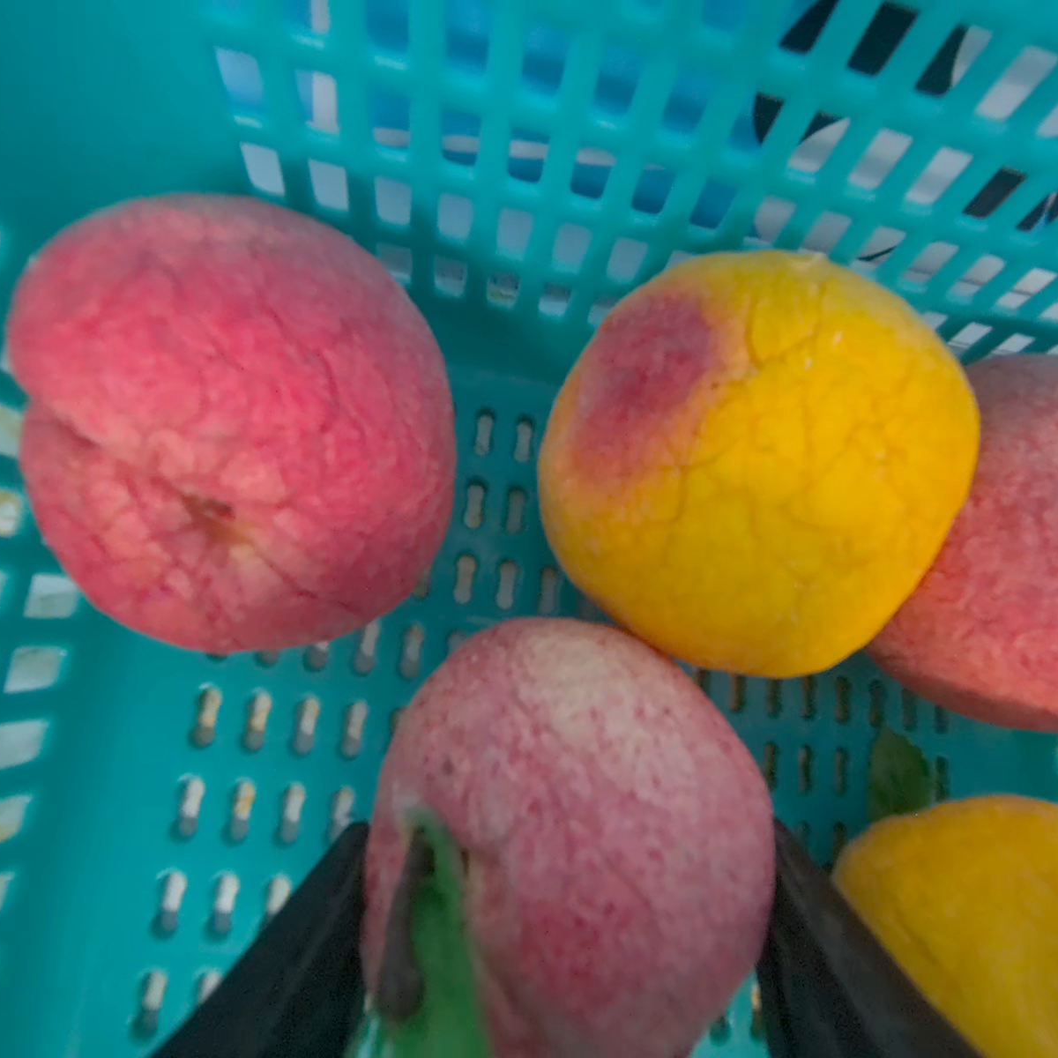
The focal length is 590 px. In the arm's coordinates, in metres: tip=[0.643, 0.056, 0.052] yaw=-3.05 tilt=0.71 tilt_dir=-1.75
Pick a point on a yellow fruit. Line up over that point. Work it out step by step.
Yellow fruit: at (758, 457)
Where the gripper would land: (545, 854)
Error right in the image ≈ 0.020 m
Error up in the image ≈ 0.054 m
Image right, in the arm's axes = (cos(yaw), sin(yaw)) = (cos(-3.05), sin(-3.05)) = (-0.996, -0.091)
Image up, in the arm's axes = (-sin(yaw), cos(yaw)) = (0.091, -0.996)
Move = error right × image right + error up × image up = 0.020 × (-0.996, -0.091) + 0.054 × (0.091, -0.996) = (-0.015, -0.056) m
Target = tip + move = (0.643, 0.056) + (-0.015, -0.056) = (0.628, 0.000) m
Length of the move = √((-0.015)² + (-0.056)²) = 0.058 m
Lined up before the move (within 0.02 m)? 0.058 ≥ 0.02, so no
